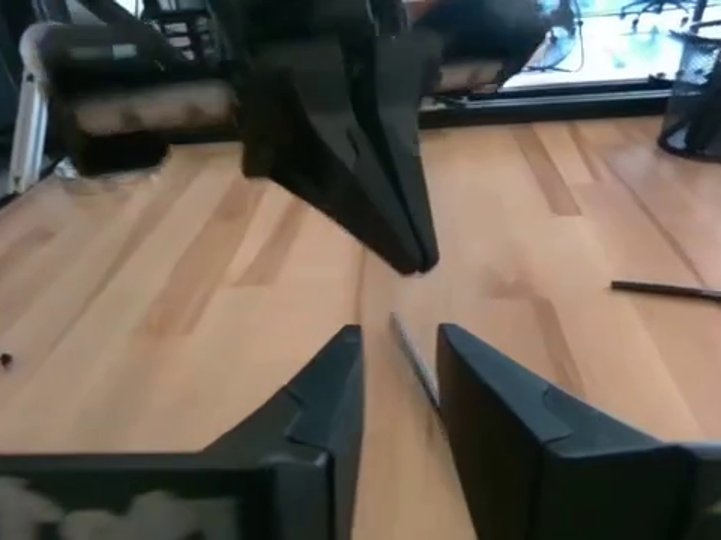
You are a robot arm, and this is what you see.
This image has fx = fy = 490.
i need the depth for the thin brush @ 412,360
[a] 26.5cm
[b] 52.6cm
[a]
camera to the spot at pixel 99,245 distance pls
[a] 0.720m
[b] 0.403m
[b]
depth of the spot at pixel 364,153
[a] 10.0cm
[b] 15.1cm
[b]
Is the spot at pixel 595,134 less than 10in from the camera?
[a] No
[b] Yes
[a]
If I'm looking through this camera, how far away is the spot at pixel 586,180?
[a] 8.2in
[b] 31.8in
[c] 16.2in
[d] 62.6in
[c]
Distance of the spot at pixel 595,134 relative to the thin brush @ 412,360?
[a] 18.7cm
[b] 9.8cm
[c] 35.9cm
[c]
